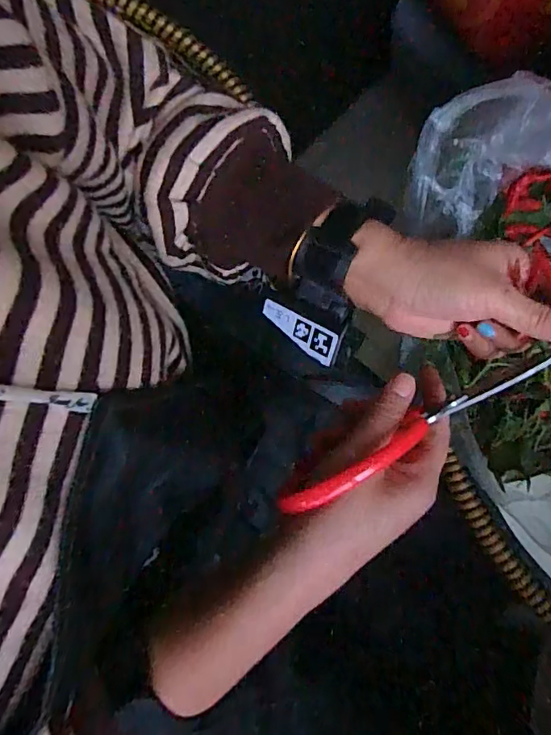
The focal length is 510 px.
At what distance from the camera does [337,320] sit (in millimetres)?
321

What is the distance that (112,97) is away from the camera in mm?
283

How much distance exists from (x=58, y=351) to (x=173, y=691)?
0.183 meters

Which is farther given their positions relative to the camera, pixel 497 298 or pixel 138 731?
pixel 138 731

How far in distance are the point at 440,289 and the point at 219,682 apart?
0.235 metres

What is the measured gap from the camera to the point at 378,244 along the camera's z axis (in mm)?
289

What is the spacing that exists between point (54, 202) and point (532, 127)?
9.99 inches

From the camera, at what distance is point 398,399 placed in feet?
0.985

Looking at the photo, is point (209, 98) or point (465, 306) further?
point (209, 98)

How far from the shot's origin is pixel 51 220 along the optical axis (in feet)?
0.721

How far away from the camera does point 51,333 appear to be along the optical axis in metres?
0.214

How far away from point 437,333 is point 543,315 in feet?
0.232

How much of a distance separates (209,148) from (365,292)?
4.91 inches

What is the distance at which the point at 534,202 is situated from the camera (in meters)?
0.374

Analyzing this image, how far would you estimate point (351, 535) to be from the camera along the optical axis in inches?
11.11

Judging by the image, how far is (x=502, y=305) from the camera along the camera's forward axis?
0.884 ft

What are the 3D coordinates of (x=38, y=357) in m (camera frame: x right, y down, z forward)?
(-0.084, -0.009, 0.211)

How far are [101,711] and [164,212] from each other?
0.831ft

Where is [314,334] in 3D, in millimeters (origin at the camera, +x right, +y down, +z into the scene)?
(28, -26, 324)

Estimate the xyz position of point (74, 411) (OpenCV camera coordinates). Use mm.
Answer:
(-75, 12, 225)
